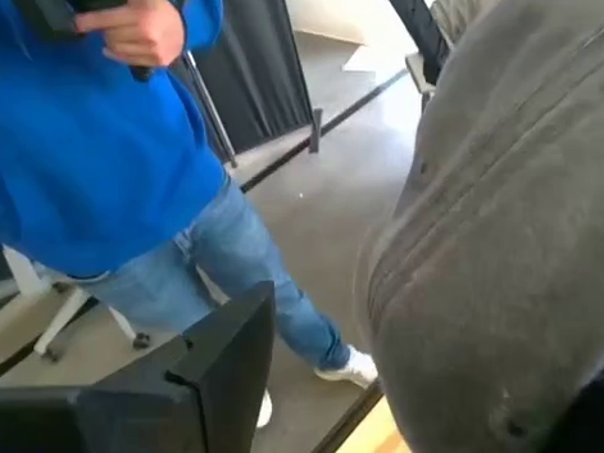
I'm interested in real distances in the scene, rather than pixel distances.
What distance separates pixel (450, 22) from pixel (191, 77)?
Answer:
Approx. 1.33 meters.
What's the z-distance of pixel (327, 175) from the camera?
Answer:
Approx. 2.31 meters.
Tell me how far into the scene pixel (25, 69) sits, measured from the camera.
Answer:
Approx. 0.59 meters.
What's the z-distance of pixel (450, 22) from the camera?
Answer:
Approx. 1.40 meters.
How far does the camera sit from pixel (191, 77)?
Answer:
Approx. 2.18 meters.
between pixel (214, 78) and pixel (83, 94) which is further from camera
Answer:
Pixel (214, 78).
Range to pixel (39, 199)?
Answer:
Approx. 0.67 meters.
